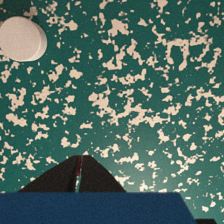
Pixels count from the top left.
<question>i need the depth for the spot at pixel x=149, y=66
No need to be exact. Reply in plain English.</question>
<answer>Looking through the camera, the spot at pixel x=149, y=66 is about 22 cm away.</answer>
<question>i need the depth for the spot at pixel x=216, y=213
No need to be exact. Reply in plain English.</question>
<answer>Looking through the camera, the spot at pixel x=216, y=213 is about 28 cm away.</answer>
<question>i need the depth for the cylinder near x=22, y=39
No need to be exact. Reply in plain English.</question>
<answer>Looking through the camera, the cylinder near x=22, y=39 is about 19 cm away.</answer>
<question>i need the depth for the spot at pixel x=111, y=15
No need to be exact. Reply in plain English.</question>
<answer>Looking through the camera, the spot at pixel x=111, y=15 is about 21 cm away.</answer>
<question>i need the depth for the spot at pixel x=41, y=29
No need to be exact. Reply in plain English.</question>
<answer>Looking through the camera, the spot at pixel x=41, y=29 is about 20 cm away.</answer>
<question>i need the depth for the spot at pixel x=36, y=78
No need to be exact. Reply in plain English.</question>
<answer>Looking through the camera, the spot at pixel x=36, y=78 is about 22 cm away.</answer>
